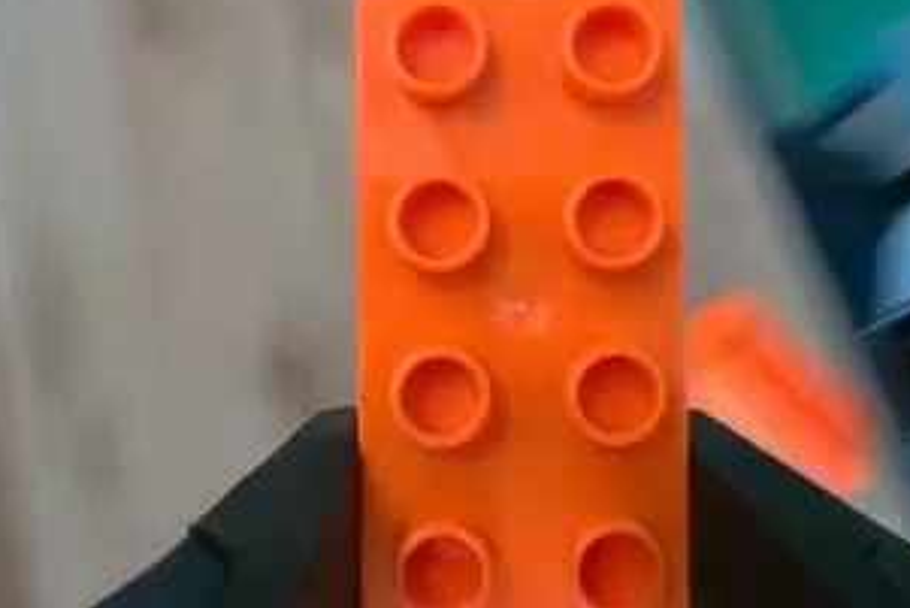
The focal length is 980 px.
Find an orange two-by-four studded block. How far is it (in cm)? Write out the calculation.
Position in the image: (521, 198)
Endpoints: (356, 312), (680, 308)
Apparent span = sqrt((680 - 356)**2 + (312 - 308)**2) = 324 px
Actual span ~ 3.0 cm
Distance = focal length * actual span / apparent span = 980 * 3.0 / 324 = 9.1 cm
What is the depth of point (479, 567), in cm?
8.8
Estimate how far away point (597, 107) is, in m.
0.09
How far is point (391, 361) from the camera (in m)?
0.09
